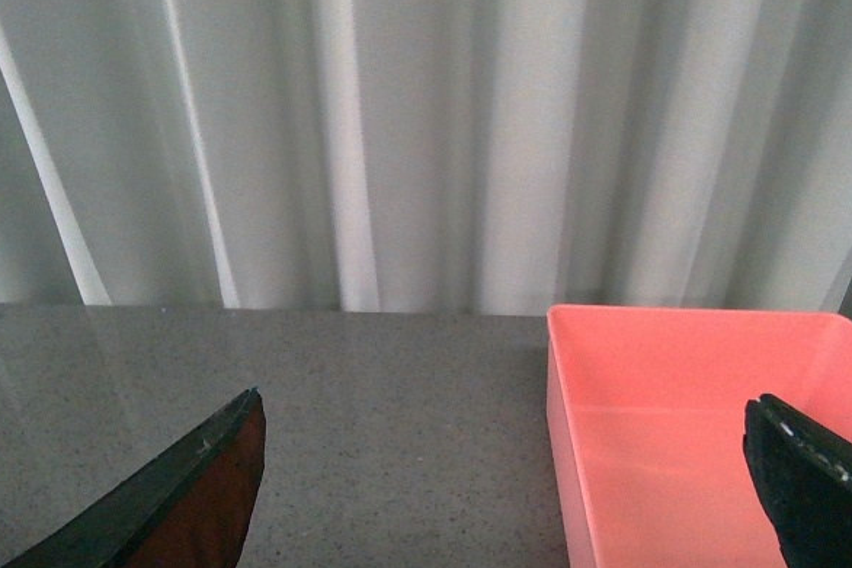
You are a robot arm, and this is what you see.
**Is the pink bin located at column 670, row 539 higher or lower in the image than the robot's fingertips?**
In the image, the pink bin located at column 670, row 539 appears lower than the robot's fingertips.

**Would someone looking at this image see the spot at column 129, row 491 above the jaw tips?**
No.

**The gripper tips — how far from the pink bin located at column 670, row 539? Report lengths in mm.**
My estimate: 370 mm.

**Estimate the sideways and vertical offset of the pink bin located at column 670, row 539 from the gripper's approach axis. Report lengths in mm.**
Move 147 mm to the right and 288 mm down.

